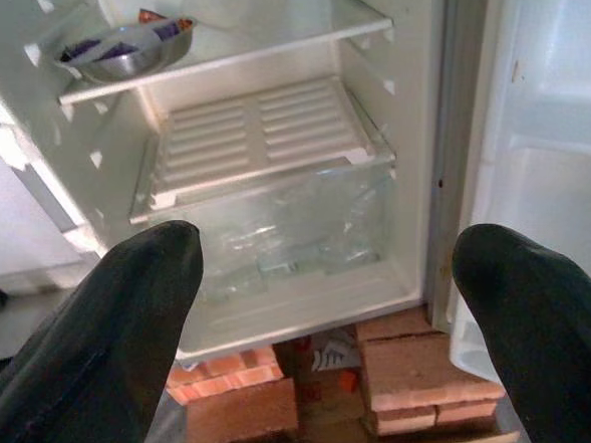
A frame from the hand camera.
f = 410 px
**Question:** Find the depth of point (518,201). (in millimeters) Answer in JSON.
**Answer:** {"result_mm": 411}

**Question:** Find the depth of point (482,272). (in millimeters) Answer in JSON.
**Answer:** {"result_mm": 88}

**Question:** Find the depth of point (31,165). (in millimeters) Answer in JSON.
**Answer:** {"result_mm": 394}

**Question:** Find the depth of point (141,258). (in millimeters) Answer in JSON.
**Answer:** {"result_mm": 74}

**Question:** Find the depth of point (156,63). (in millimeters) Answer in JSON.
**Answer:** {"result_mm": 442}

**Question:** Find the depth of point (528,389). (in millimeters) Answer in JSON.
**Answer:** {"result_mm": 73}

